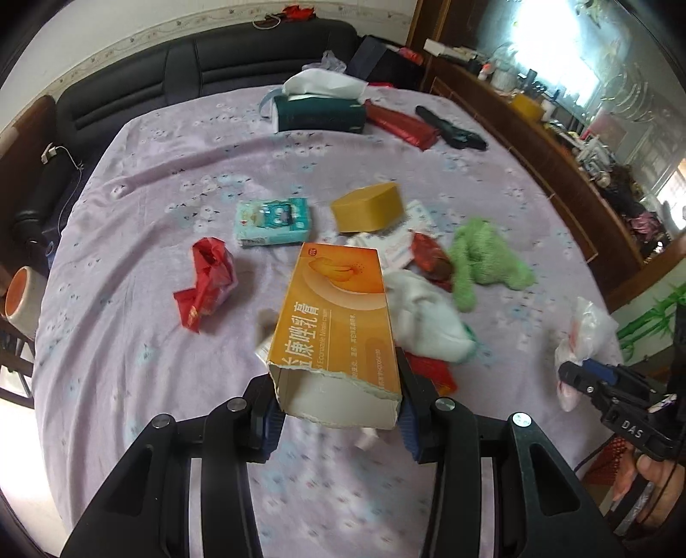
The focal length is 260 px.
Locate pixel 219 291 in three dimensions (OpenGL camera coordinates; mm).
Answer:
(-102, -5, -206)

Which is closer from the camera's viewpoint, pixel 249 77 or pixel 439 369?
pixel 439 369

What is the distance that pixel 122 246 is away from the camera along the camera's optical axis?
0.234 metres

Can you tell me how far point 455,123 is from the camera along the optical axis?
497 mm

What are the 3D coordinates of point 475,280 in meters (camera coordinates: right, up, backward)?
(0.151, 0.006, -0.269)

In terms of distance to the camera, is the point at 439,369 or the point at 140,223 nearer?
the point at 439,369

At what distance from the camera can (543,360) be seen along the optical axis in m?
0.245

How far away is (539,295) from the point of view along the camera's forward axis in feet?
0.950

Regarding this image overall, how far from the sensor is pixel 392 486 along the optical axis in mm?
171

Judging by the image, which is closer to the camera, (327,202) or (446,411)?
(446,411)

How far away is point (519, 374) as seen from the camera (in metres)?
0.233

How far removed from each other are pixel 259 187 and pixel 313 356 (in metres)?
0.282

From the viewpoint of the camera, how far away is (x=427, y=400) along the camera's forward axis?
0.258 feet

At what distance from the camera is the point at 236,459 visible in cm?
5.4

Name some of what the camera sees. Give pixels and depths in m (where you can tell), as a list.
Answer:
- teal tissue pack [275, 221]: 0.263 m
- purple tablecloth [150, 344]: 0.197 m
- yellow box [369, 208]: 0.239 m
- crumpled red wrapper [208, 279]: 0.196 m
- orange carton [335, 326]: 0.097 m
- plastic bag [588, 331]

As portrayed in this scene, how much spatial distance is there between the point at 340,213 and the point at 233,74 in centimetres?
124.8

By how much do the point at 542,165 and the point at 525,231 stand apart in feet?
1.280

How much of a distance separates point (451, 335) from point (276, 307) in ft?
0.510
